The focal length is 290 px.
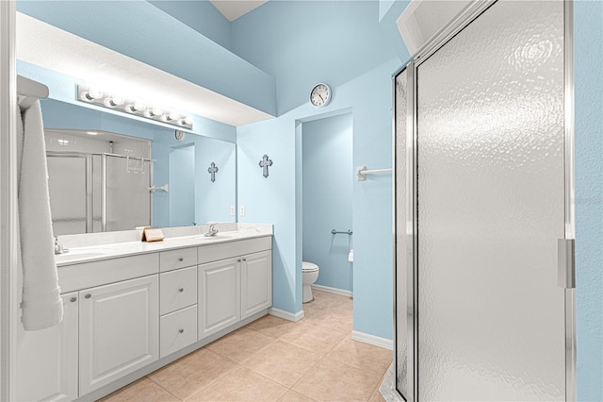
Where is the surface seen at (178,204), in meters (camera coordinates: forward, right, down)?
(2.75, -1.17, 0.03)

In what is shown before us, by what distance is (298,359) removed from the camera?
7.02 feet

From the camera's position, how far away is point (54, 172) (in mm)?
1881

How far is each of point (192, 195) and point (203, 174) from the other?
10.6 inches

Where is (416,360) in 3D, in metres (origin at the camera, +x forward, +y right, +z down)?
(1.34, 0.54, 0.74)

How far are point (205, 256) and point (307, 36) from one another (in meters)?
2.27

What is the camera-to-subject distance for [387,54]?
7.61 feet

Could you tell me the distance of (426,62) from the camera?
1.31 meters

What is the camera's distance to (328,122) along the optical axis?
12.5ft

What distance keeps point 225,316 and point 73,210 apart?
139cm

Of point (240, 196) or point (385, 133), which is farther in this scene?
point (240, 196)

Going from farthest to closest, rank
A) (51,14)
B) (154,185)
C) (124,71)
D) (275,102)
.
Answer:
(275,102), (154,185), (124,71), (51,14)

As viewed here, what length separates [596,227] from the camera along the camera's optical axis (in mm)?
773

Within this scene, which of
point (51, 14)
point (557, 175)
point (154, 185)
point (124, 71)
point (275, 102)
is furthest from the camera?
point (275, 102)

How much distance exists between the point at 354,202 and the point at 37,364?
220cm

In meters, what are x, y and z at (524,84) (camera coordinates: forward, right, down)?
(0.86, 0.67, -0.35)

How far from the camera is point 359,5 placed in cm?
248

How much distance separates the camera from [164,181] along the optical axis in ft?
8.52

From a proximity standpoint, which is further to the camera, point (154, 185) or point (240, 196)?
point (240, 196)

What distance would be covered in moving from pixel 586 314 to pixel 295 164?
234 cm

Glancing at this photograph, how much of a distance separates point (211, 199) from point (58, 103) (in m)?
1.48

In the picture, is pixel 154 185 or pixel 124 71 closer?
pixel 124 71

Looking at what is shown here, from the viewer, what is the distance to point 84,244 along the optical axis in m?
2.03
